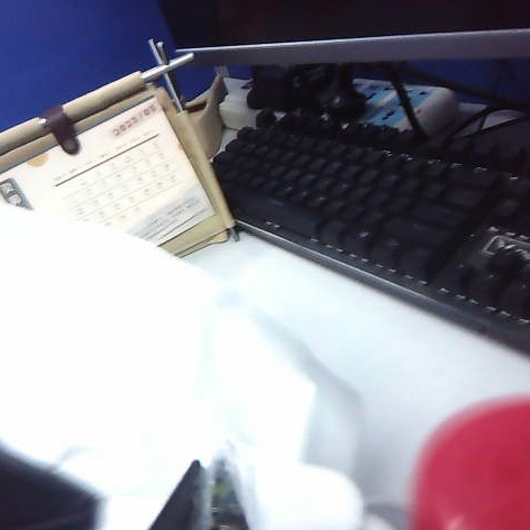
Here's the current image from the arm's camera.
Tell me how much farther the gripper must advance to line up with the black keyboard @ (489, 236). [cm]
22.8 cm

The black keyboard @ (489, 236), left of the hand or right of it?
right

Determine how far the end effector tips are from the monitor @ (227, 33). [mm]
381 mm

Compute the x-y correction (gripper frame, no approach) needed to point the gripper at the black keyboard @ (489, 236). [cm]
15.2 cm to the right, 7.1 cm down

